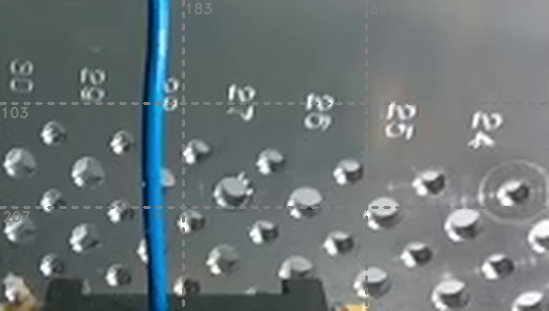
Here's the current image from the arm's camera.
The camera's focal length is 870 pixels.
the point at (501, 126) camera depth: 22.2 cm
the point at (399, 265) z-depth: 23.5 cm
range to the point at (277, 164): 23.0 cm
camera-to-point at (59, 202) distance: 24.1 cm
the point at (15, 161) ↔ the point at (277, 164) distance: 7.3 cm
